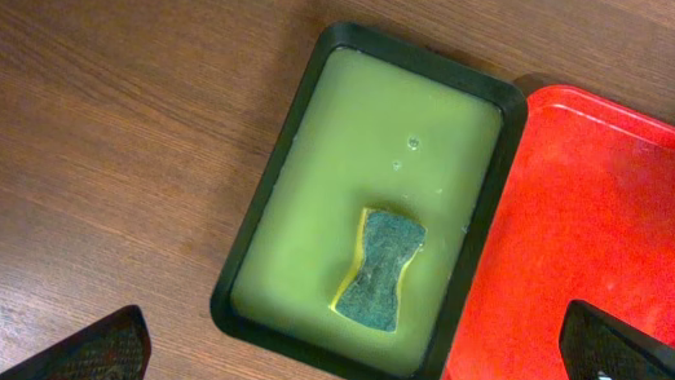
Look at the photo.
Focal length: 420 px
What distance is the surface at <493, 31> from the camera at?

about 39 cm

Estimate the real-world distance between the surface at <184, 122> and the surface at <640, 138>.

about 43 cm

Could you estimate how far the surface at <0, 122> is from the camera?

about 37 cm

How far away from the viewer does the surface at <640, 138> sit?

about 38 cm

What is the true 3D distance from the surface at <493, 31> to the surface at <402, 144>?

about 15 cm

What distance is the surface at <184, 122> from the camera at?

about 38 cm

